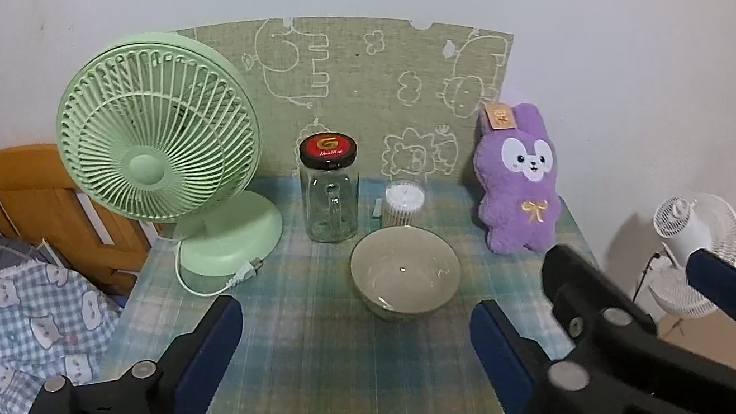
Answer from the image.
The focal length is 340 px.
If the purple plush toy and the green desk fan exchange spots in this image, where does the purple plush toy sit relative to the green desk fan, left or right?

left

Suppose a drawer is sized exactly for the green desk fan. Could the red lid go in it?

yes

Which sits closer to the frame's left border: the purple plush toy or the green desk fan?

the green desk fan

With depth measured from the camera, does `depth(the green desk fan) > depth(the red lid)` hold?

no

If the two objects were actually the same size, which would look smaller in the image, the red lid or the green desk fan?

the red lid

